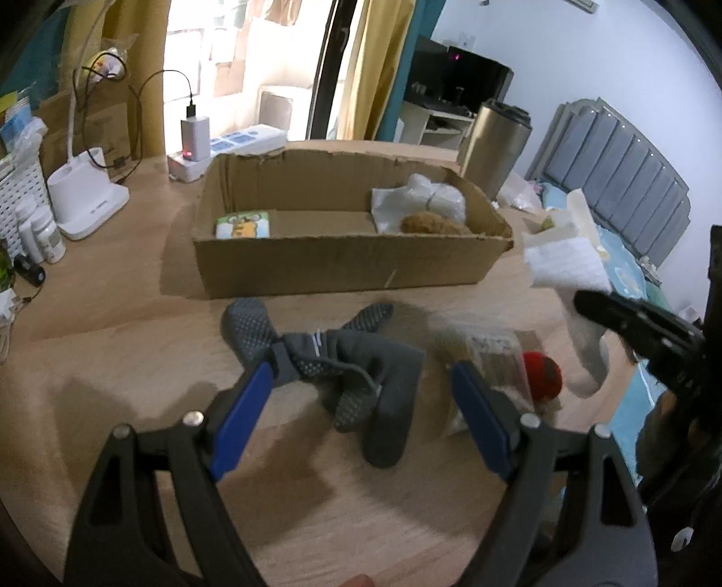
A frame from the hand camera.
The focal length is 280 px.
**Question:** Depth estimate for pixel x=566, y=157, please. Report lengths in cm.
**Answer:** 141.4cm

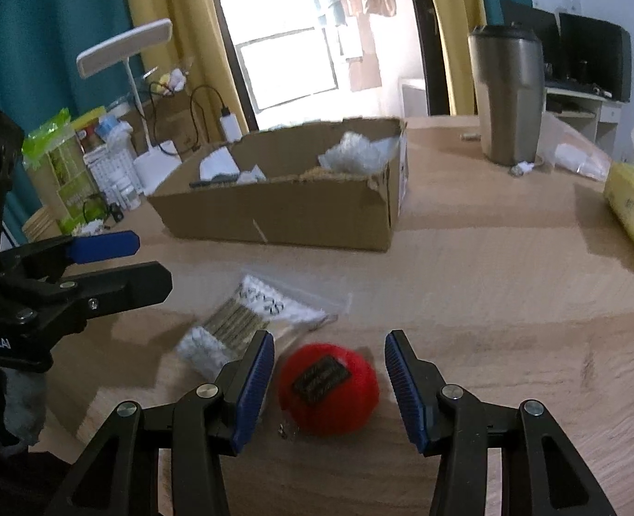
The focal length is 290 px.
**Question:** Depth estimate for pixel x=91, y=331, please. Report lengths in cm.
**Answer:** 22.9cm

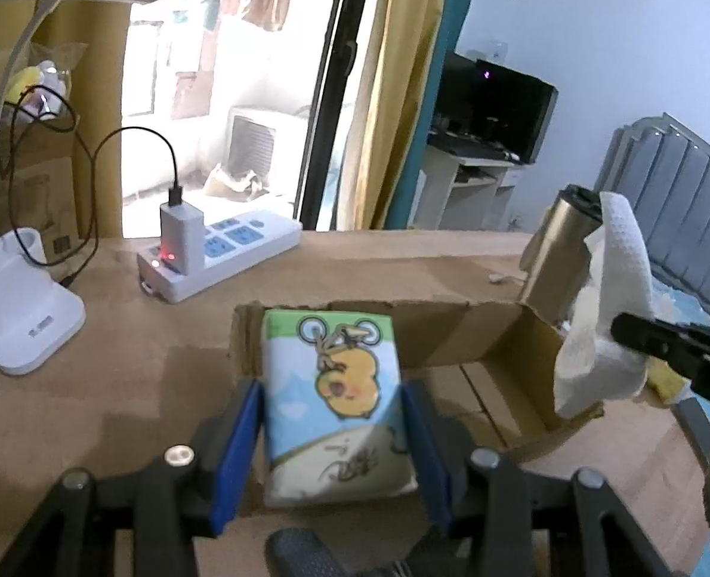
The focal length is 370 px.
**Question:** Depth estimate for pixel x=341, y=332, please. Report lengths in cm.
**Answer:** 12.3cm

